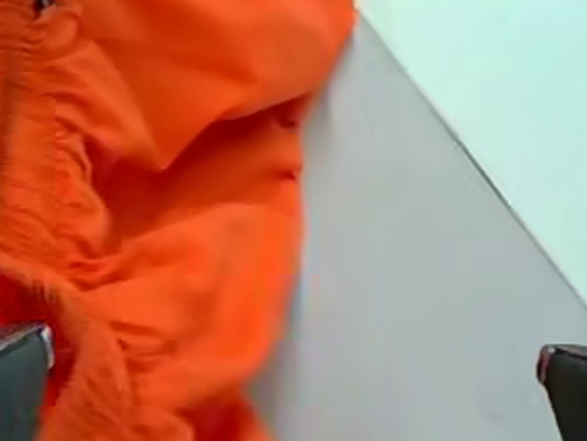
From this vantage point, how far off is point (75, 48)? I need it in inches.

9.6in

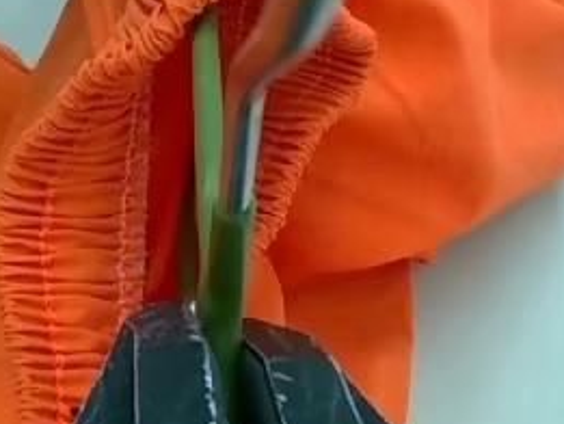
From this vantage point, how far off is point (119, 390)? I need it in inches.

2.7in

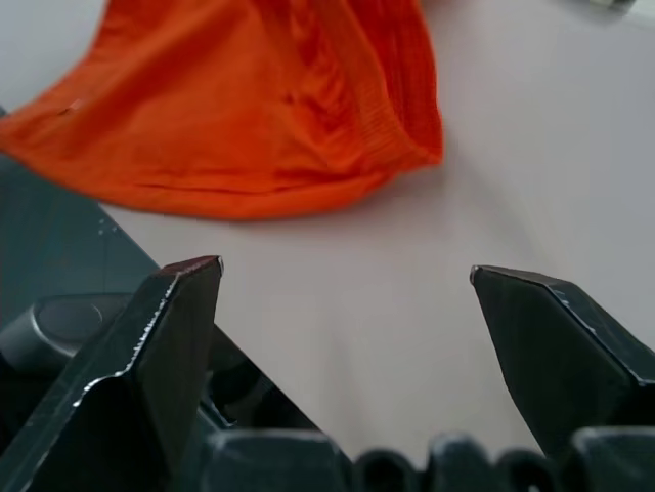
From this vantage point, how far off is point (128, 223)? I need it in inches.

11.3in

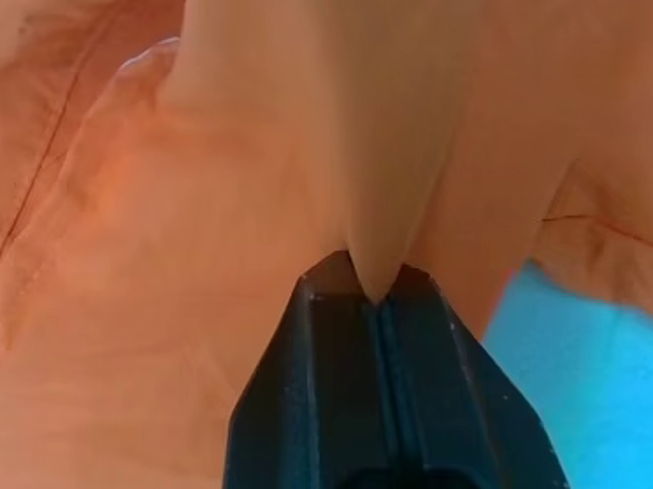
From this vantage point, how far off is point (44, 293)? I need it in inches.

4.8in

